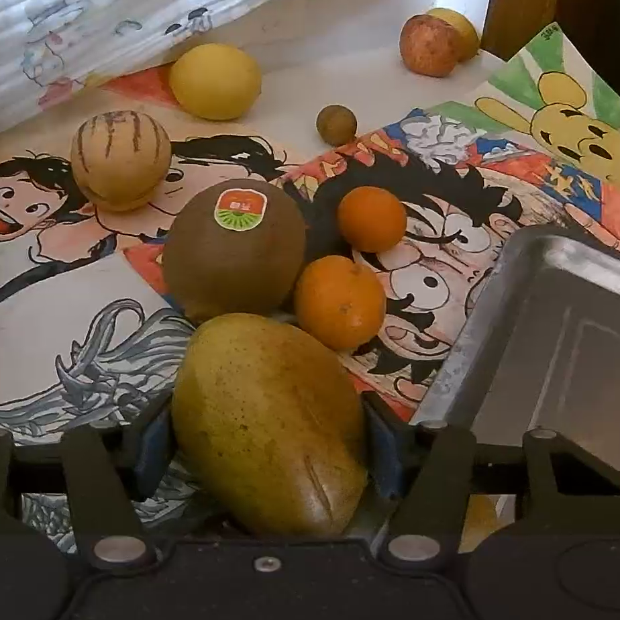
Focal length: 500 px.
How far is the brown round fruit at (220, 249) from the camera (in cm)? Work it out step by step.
True size ≈ 5.5 cm
Endpoints: (162, 256), (305, 241)
Size in pixels = √((305 − 162)² + (256 − 241)²) = 144 px
Depth = focal length × true size / size in pixels = 500 × 5.5 / 144 = 19.1 cm
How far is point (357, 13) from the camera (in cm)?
43.0
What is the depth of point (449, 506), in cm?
6.5
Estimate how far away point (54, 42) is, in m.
0.247
